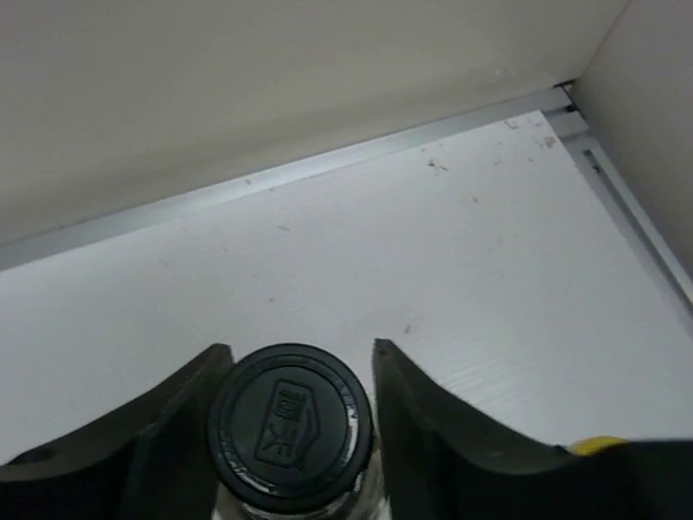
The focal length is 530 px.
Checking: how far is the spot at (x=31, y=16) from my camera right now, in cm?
25.1 centimeters

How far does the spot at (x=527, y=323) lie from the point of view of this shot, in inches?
14.8 inches

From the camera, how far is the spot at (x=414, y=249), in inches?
15.6 inches

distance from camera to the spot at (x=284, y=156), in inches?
17.0 inches

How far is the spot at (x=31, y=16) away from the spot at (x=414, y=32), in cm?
23.3 centimeters

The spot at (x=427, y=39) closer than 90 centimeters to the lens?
Yes

